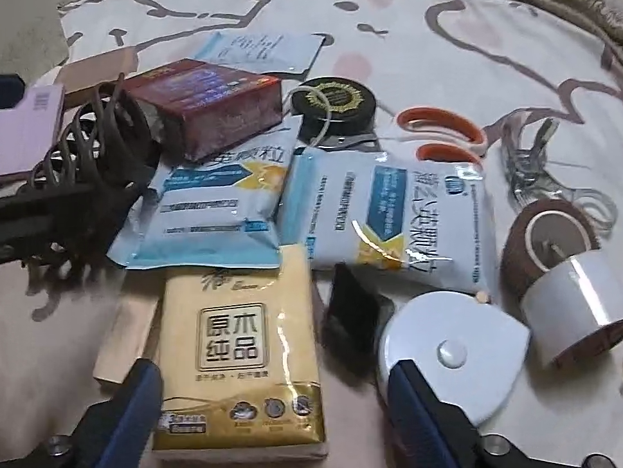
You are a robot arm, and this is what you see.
The real-world width of the yellow tissue pack is close to fifty-one millimetres.
